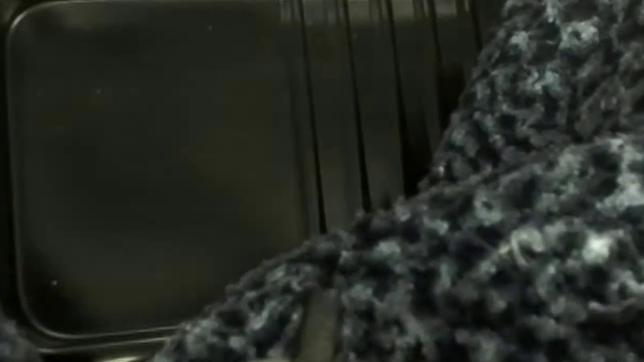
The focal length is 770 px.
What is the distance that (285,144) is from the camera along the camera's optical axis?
0.957 feet

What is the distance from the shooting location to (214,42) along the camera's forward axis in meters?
0.296

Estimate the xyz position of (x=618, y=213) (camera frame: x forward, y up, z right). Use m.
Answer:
(0.161, -0.007, 0.064)

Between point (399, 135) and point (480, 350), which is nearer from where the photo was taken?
point (480, 350)

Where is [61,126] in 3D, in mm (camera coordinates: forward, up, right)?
(282, 19, -92)

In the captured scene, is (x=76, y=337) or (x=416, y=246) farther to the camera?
(x=76, y=337)

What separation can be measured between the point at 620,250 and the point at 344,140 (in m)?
0.150

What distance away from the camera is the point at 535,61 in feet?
0.788

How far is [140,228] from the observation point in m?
0.278

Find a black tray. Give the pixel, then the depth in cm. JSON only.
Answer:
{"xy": [153, 160], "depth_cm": 28.4}

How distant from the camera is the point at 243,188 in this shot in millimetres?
286

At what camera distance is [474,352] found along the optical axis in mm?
162

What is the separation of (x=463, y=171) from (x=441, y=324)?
8.2cm

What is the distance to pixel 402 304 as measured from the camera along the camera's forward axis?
0.570ft

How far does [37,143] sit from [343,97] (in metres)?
0.111

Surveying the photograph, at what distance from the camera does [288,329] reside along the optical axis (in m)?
0.180

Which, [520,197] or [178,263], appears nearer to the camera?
[520,197]

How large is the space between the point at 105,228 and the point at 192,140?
0.044m
